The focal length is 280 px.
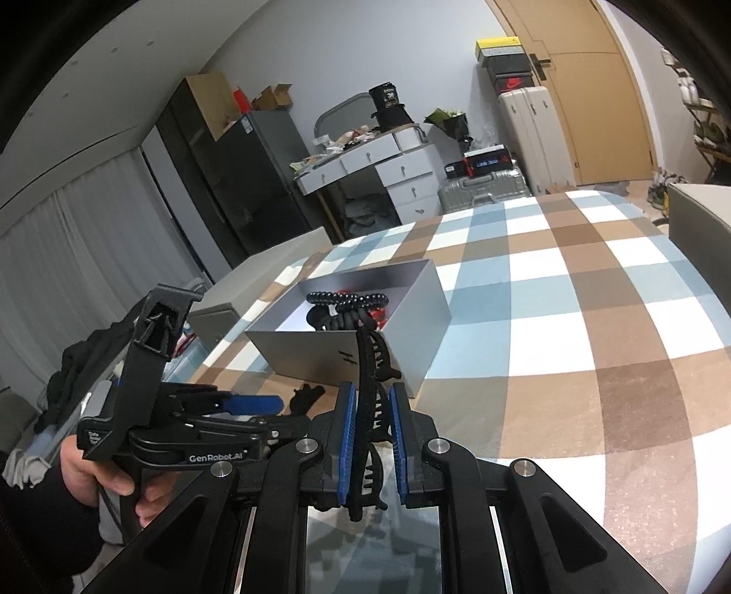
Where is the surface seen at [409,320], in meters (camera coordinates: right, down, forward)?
(0.025, 0.002, 0.195)

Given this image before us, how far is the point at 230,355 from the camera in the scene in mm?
411

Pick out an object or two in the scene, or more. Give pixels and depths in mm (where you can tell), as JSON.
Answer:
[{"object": "wooden door", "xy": [594, 92]}, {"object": "checked cloth", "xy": [571, 320], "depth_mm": 185}, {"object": "white dresser", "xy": [388, 169], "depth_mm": 1577}]

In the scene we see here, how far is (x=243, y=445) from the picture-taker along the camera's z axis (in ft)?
0.456

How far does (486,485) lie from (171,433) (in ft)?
0.523

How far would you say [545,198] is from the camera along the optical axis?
1.344 feet

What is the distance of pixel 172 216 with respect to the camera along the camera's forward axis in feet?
8.328

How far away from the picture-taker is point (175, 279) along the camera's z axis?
2.688m

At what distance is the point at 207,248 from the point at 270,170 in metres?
1.459

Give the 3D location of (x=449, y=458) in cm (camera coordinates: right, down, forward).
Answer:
(2.2, 4.0, 7.2)

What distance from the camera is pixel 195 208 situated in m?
2.411

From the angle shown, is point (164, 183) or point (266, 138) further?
point (164, 183)

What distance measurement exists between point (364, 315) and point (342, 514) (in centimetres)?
16.2

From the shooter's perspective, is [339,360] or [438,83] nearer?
[339,360]

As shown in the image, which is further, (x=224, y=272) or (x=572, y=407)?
(x=224, y=272)

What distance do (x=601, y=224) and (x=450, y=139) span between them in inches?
69.86

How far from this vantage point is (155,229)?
96.00 inches

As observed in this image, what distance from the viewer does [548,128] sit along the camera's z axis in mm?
1017
